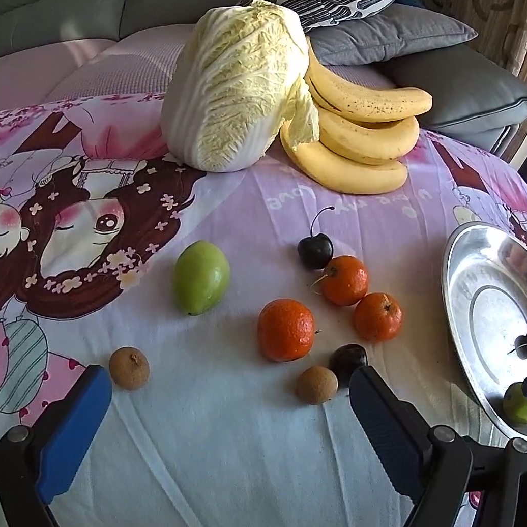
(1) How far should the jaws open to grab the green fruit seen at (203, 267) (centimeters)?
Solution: About 3.8 centimeters
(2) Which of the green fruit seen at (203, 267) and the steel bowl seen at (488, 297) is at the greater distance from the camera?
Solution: The steel bowl
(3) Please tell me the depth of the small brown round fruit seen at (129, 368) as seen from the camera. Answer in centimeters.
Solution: About 17.5 centimeters
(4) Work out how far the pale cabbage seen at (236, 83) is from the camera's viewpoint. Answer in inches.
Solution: About 7.7 inches
